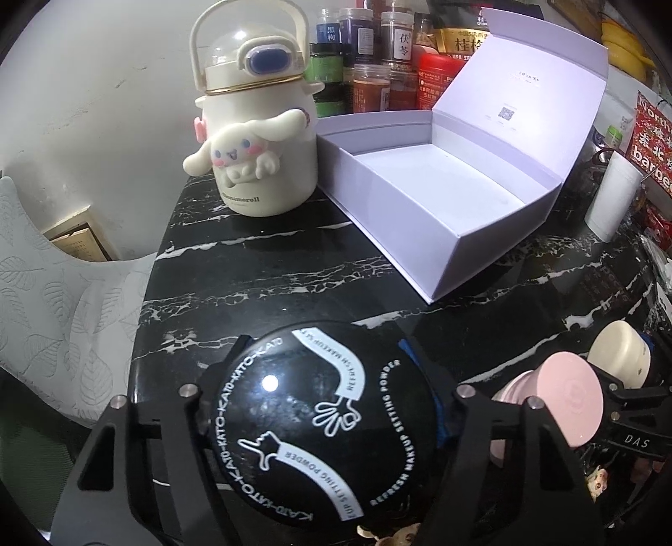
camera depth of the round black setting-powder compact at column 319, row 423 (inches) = 2.4
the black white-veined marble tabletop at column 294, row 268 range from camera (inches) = 7.5
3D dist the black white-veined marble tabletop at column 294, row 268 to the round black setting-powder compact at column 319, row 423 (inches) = 5.4
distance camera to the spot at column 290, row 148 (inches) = 6.9
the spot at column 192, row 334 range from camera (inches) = 6.0
